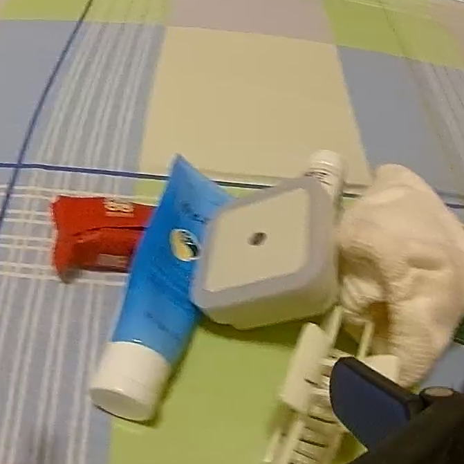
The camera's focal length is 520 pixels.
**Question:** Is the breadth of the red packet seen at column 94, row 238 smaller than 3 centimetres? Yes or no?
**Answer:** no

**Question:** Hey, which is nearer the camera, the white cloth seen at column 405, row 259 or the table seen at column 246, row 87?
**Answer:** white cloth

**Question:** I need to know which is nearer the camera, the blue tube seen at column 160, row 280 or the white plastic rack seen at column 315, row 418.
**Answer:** white plastic rack

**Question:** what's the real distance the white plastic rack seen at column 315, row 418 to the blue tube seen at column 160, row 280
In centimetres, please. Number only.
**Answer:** 9

